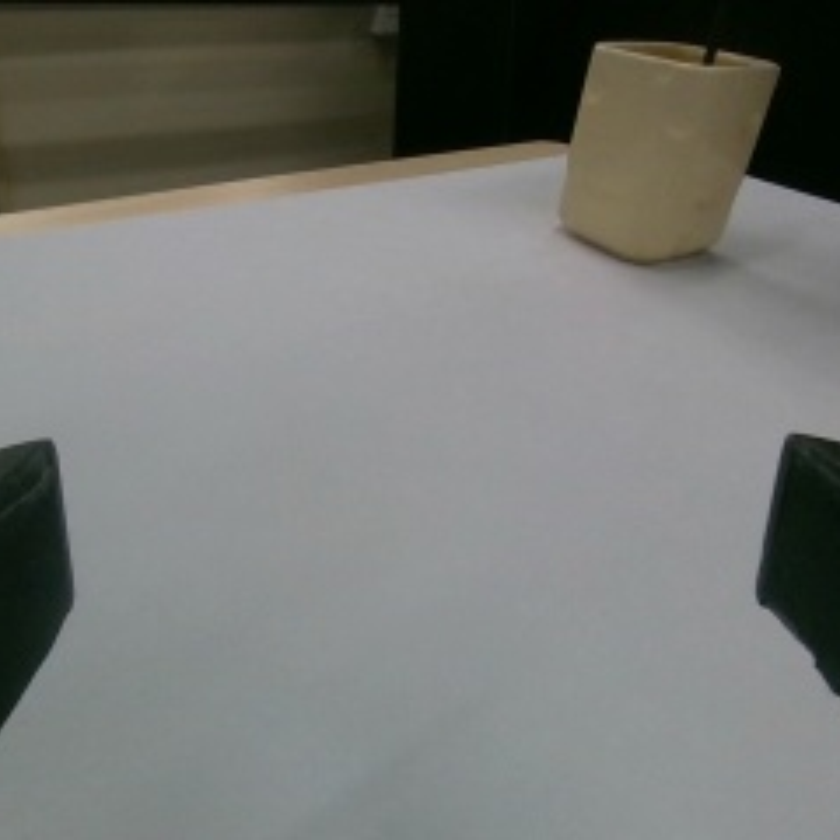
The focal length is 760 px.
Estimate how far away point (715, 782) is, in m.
0.176
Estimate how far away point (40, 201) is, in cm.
149.1
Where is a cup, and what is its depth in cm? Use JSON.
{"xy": [670, 113], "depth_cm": 39.7}
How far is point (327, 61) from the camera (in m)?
1.680
